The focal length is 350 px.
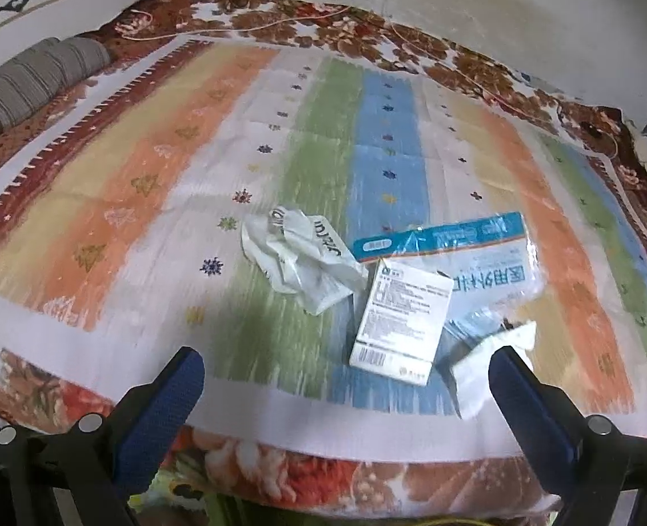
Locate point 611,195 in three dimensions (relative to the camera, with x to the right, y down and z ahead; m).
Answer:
(0.778, -0.181, 0.704)

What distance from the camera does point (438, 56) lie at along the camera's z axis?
0.926 m

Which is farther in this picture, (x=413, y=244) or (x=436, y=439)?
(x=413, y=244)

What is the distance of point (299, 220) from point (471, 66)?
96.6cm

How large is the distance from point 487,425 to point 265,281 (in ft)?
0.848

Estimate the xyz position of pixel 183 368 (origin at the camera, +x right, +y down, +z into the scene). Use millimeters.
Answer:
(-43, 32, 99)

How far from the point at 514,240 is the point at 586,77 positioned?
3.981ft

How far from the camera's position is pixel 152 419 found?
0.079 meters

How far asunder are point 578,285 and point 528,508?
0.346 m

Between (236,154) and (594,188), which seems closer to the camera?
(236,154)

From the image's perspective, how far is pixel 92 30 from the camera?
732 mm

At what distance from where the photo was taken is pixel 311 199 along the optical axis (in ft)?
1.446

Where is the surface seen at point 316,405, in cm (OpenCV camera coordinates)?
(-0.7, 11.9, 27.6)

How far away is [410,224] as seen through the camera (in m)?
0.448

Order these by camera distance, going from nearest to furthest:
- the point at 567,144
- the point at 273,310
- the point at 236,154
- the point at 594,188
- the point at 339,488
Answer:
the point at 339,488 < the point at 273,310 < the point at 236,154 < the point at 594,188 < the point at 567,144

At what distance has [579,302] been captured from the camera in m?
0.421

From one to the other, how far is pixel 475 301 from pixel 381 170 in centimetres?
27.7

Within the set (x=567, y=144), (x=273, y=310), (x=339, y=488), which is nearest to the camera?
(x=339, y=488)

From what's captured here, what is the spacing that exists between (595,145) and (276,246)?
116.7cm

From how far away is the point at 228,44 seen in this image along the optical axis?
0.773m

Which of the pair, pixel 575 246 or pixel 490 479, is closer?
pixel 490 479

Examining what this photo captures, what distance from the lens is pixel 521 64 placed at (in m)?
0.964

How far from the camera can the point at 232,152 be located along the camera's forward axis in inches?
18.87
